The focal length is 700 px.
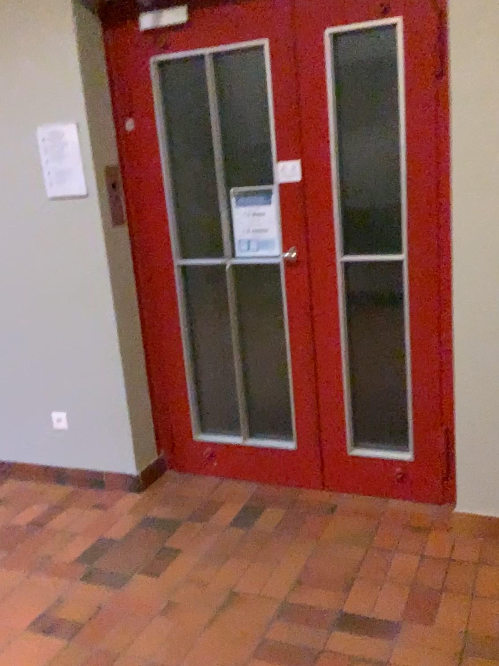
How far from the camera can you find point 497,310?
8.18ft

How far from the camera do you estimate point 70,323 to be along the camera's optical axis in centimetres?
330

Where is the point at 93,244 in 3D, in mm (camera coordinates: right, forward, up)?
(-695, 3122, 392)

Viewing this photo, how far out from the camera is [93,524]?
10.1 ft

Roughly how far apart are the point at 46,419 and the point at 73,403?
21 cm

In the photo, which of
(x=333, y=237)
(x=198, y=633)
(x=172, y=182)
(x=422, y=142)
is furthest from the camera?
(x=172, y=182)

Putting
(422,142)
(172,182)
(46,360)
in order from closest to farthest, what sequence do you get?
(422,142), (46,360), (172,182)

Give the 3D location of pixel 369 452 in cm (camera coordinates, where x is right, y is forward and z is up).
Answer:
(54, 311, -53)

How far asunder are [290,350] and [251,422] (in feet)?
1.48

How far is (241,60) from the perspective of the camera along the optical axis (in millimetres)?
3005

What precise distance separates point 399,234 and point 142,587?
65.6 inches

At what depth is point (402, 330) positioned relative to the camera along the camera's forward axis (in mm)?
2872

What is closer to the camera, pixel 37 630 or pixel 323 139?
pixel 37 630

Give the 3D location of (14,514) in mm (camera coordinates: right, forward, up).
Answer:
(-1089, 3245, -841)

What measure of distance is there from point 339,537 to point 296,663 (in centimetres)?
74

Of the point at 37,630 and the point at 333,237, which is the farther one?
the point at 333,237

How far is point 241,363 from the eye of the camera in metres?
3.26

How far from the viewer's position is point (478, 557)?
2.56m

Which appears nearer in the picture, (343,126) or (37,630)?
(37,630)

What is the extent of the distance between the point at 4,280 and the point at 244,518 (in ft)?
5.30

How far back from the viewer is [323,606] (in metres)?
2.37

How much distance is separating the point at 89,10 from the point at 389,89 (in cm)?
131

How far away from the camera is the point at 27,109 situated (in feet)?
10.1
